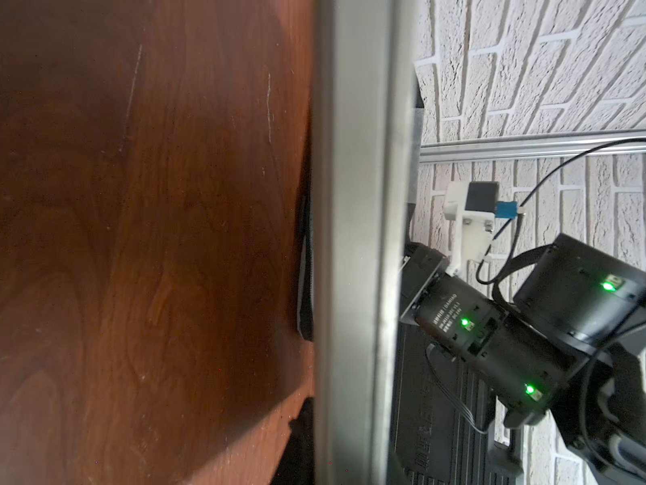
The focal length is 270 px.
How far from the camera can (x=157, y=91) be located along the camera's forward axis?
149 mm

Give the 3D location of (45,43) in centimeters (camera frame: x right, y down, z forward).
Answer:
(-10.4, -7.0, 11.1)

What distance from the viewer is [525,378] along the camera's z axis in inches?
8.17

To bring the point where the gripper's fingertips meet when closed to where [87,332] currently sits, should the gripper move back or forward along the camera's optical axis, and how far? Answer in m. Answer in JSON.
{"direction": "forward", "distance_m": 0.035}

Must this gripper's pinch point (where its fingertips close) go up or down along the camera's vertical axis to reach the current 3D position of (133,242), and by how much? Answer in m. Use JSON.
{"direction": "up", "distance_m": 0.052}

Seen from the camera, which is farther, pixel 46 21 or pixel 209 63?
pixel 209 63

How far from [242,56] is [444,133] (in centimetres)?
58.0

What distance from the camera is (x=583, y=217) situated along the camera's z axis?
0.556 meters

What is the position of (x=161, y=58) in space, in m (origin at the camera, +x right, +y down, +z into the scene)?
(-0.084, -0.090, 0.149)

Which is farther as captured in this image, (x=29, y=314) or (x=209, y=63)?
(x=209, y=63)

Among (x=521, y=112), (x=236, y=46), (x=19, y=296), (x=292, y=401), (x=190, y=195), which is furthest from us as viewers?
(x=521, y=112)

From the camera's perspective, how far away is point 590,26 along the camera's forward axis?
13.62 inches

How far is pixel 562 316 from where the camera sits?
193 mm

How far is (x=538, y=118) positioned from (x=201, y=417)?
28.45 inches

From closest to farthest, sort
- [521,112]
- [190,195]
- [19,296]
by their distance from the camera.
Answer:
[19,296] < [190,195] < [521,112]

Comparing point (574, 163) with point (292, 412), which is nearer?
point (292, 412)

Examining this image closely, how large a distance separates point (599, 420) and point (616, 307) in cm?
8.0

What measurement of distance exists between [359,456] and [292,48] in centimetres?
28.3

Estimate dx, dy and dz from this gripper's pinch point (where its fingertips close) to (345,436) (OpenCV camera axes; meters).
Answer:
(-0.002, -0.016, -0.042)

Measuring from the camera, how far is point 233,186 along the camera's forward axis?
19.9 centimetres

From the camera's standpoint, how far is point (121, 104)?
0.135 m

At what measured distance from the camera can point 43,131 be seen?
0.369 feet

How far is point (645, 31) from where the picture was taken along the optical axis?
340mm

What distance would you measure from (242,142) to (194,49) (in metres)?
0.056

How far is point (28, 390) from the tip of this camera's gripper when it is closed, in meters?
0.123

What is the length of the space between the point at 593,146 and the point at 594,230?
0.560ft

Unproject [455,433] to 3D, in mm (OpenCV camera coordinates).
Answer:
(228, 306, 444)
